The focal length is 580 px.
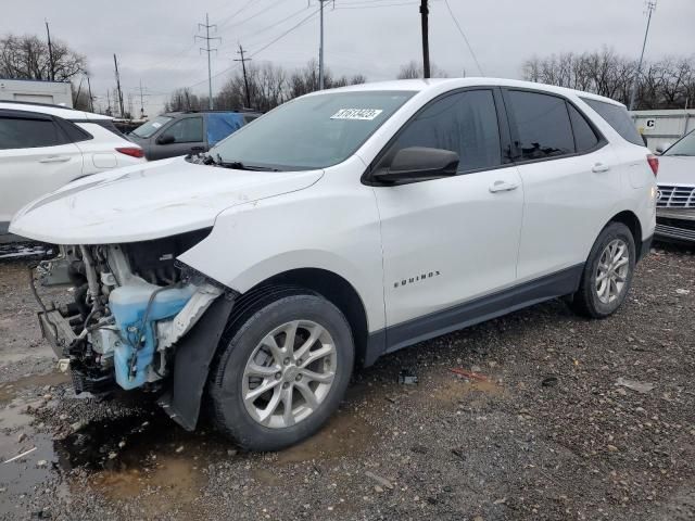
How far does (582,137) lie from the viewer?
431 cm

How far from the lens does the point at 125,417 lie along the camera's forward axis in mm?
3223

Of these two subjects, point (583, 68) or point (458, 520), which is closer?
point (458, 520)

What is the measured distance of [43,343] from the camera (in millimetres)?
4211

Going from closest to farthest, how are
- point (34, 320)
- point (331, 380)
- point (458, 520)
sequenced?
1. point (458, 520)
2. point (331, 380)
3. point (34, 320)

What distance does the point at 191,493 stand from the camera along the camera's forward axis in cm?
259

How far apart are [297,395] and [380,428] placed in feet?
1.66

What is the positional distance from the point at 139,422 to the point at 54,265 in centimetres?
98

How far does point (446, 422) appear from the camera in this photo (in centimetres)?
319

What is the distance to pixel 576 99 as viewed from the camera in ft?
14.4

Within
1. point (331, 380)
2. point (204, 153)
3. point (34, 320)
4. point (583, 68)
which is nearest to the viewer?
point (331, 380)

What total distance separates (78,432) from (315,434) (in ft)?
4.14

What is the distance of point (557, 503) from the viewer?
8.36 feet

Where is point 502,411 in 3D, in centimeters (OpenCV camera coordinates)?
(89, 87, 332)

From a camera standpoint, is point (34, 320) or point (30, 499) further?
point (34, 320)

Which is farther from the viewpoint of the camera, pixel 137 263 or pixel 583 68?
pixel 583 68

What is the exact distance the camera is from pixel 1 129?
20.6 feet

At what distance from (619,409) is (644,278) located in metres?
3.25

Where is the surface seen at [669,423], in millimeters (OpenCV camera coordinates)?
(1785, 906, 3207)

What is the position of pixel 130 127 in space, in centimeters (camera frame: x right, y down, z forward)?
(-1122, -689, 2995)

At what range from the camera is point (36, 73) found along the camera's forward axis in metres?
65.6

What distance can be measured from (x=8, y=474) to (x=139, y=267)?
3.86 feet

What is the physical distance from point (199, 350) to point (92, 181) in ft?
5.12
